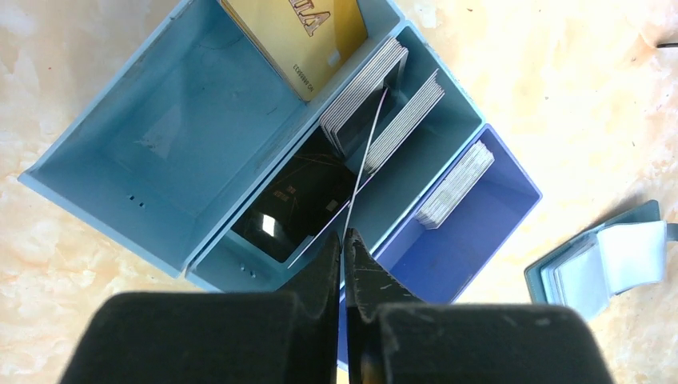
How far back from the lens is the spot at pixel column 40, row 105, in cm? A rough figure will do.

about 19 centimetres

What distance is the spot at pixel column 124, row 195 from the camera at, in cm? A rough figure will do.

about 18 centimetres

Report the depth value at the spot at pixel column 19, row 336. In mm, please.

about 221 millimetres

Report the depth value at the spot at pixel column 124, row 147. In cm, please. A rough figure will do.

about 21 centimetres

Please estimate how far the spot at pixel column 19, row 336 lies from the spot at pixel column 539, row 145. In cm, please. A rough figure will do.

about 42 centimetres

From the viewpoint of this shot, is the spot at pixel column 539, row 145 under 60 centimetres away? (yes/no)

yes

